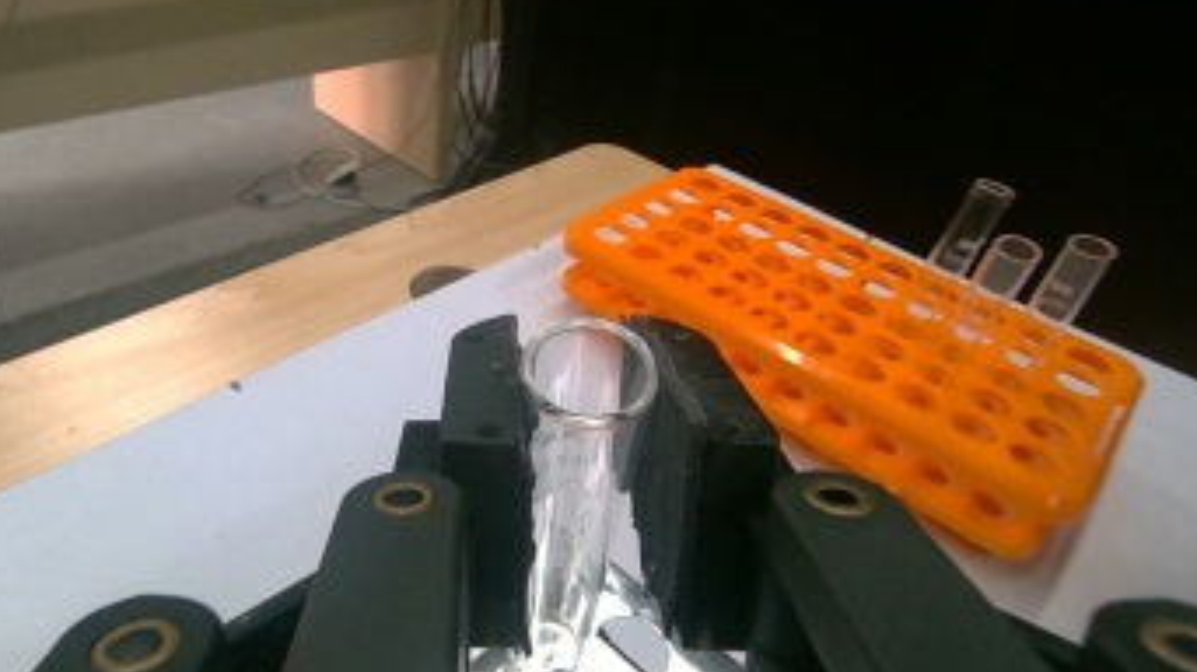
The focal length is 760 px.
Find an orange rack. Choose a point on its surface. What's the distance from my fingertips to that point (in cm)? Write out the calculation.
Where the fingertips would meet: at (564, 385), depth ≈ 11.2 cm
Orange rack: at (978, 425), depth ≈ 29.7 cm
Forward = object depth - fingertip depth = 29.7 - 11.2 = 18.5 cm
Right of the fingertips ≈ 17.9 cm
Down from the fingertips ≈ 1.9 cm
Straight-line distance = sqrt(forward^2 + right^2 + down^2) = sqrt(18.5^2 + 17.9^2 + 1.9^2) = 25.8 cm
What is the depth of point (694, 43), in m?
1.217
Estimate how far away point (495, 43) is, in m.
1.713
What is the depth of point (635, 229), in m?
0.387
